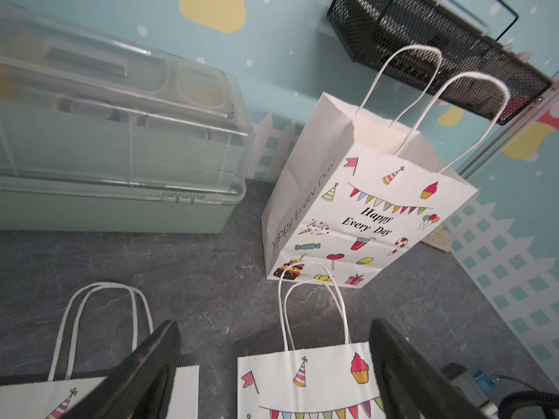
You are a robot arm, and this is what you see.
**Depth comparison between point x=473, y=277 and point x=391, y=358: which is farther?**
point x=473, y=277

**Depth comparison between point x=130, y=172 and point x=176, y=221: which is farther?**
point x=176, y=221

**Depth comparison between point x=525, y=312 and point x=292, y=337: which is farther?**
point x=525, y=312

